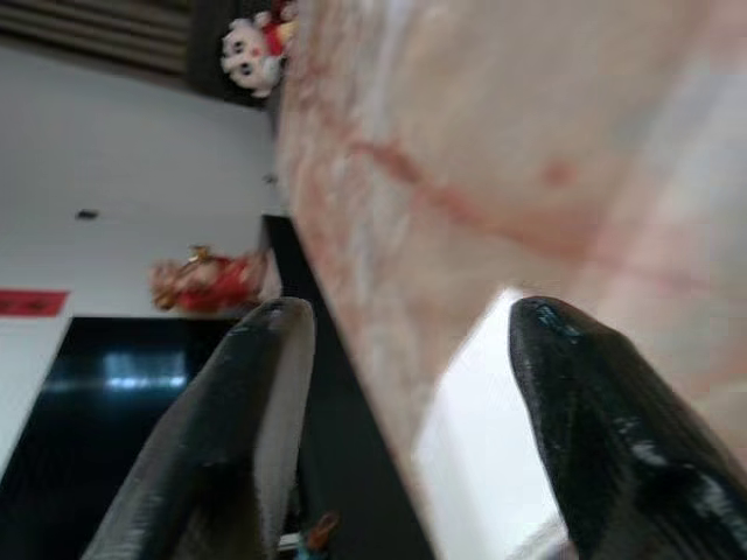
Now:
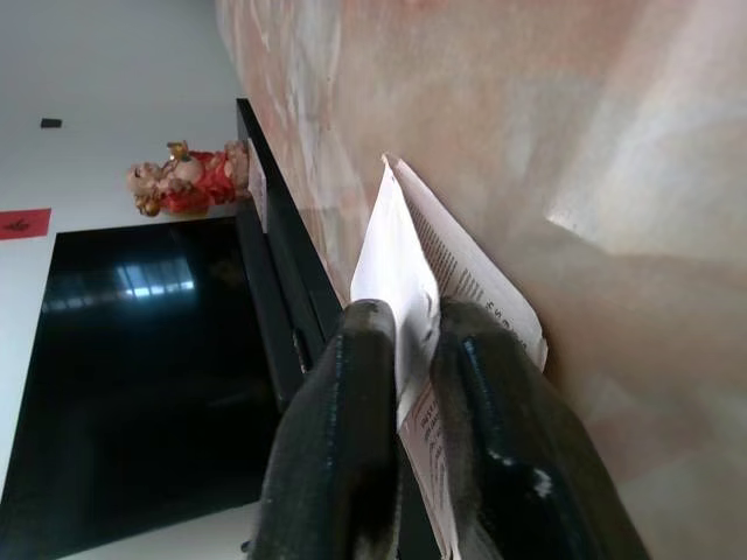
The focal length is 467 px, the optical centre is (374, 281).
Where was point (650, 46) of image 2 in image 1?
[599, 298]
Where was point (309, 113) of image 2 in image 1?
[368, 264]
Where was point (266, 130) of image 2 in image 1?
[317, 260]
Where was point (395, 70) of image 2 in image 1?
[450, 260]
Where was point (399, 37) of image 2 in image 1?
[456, 242]
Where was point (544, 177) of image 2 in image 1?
hidden
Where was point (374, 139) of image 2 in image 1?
[427, 298]
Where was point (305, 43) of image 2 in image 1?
[372, 216]
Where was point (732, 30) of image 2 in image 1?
[630, 303]
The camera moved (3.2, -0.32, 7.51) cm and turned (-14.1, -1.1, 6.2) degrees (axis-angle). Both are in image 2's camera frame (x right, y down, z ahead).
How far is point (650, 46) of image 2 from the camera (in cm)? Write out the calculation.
In image 1: (599, 298)
Lens distortion: small
With the camera's turn undone = (599, 298) rotated by (14.1, 1.1, -6.2) degrees = (611, 155)
Shift in y = 155 - 46 = 109 px
Pixels from centre = 155 - 281 = -126 px
Depth = (focal length × move down - pixels from centre × move ahead) / shift = (467 × (-0.32) - (-126) × 7.51) / 109 = (-149.44 - (-946.26)) / 109 = 796.82 / 109 = 7.3 cm
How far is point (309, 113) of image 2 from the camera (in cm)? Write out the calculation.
In image 1: (368, 264)
Lens distortion: small
With the camera's turn undone = (368, 264) rotated by (14.1, 1.1, -6.2) degrees = (369, 146)
Shift in x = 369 - 309 = 60 px
Pixels from centre = 369 - 374 = -5 px
Depth = (focal length × move right - pixels from centre × move ahead) / shift = (467 × 3.2 - (-5) × 7.51) / 60 = (1494.4 - (-37.55)) / 60 = 1531.95 / 60 = 25.5 cm
